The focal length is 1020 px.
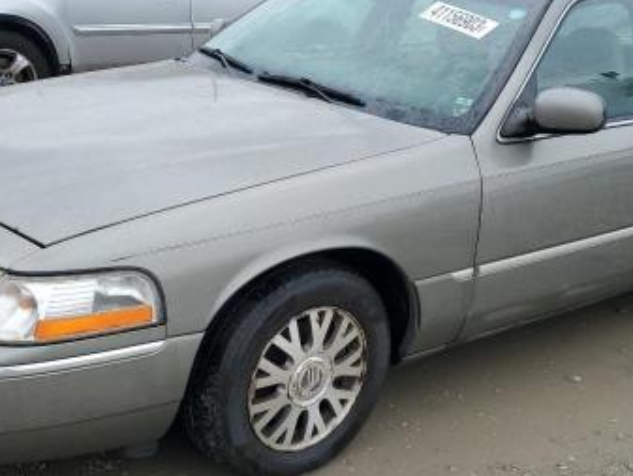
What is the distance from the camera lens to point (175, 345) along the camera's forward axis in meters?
2.85

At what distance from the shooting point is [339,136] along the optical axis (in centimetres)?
344

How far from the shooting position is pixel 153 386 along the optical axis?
2.85 meters

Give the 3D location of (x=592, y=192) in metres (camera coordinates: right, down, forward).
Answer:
(1.06, -0.17, 3.92)

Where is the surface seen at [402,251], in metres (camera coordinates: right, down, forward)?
(0.28, 0.04, 3.35)

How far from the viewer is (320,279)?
3172 mm

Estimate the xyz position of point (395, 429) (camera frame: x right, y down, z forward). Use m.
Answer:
(0.30, 0.72, 3.79)

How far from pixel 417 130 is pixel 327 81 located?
0.53 metres

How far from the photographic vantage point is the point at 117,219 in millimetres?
2810

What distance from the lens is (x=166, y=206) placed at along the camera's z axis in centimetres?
289

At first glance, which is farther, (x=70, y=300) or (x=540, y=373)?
(x=540, y=373)

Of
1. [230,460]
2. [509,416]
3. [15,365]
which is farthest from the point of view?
[509,416]

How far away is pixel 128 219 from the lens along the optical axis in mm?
2816

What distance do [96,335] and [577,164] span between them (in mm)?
2004

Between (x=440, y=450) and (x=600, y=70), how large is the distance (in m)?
1.63

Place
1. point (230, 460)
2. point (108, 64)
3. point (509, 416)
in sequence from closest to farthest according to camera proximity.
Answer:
point (230, 460) < point (509, 416) < point (108, 64)

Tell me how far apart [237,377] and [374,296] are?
59 cm

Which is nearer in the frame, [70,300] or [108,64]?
[70,300]

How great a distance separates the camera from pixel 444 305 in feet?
11.6

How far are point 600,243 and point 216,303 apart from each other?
183 cm

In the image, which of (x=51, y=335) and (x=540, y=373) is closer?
(x=51, y=335)

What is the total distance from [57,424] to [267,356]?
0.71 metres

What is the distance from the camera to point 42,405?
2.68 m
